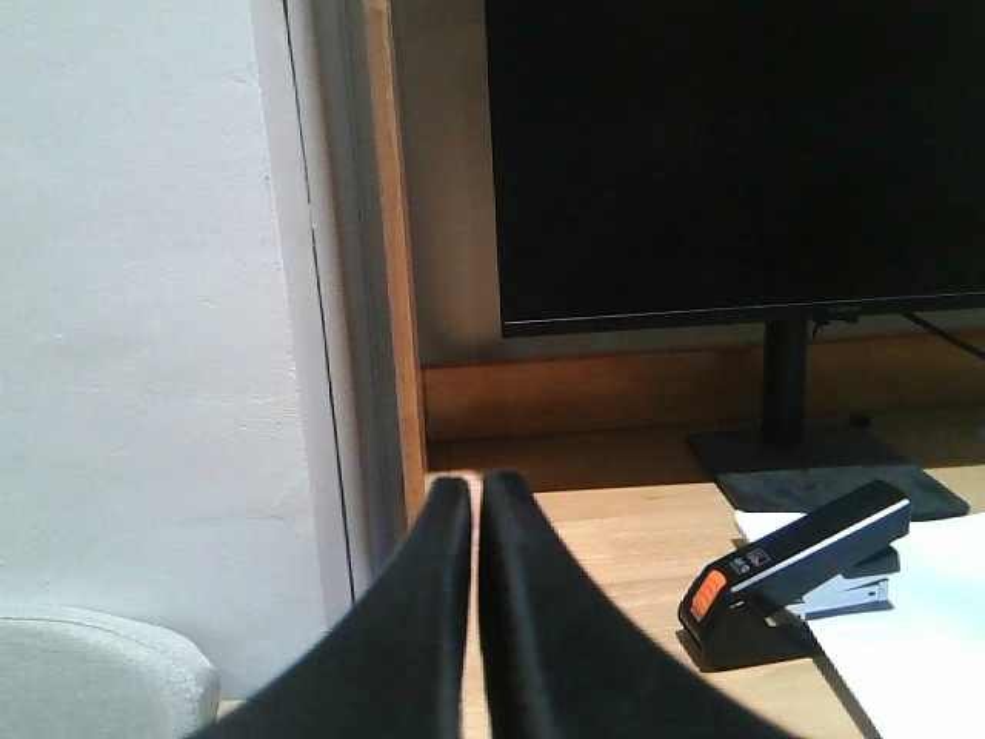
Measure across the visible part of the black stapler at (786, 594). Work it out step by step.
Real size ≈ 13.8 cm
Endpoints: (696, 641), (904, 535)
Size in pixels = √((904 - 696)² + (641 - 535)²) = 233 px
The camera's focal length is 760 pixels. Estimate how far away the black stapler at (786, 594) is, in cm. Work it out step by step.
Distance = focal length × real size / size in pixels = 760 × 13.8 / 233 = 45.0 cm
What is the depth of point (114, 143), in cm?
47.4
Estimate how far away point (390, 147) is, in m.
0.49
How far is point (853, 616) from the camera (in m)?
0.47
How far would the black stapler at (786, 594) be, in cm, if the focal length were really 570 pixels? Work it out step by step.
Distance = focal length × real size / size in pixels = 570 × 13.8 / 233 = 33.8 cm
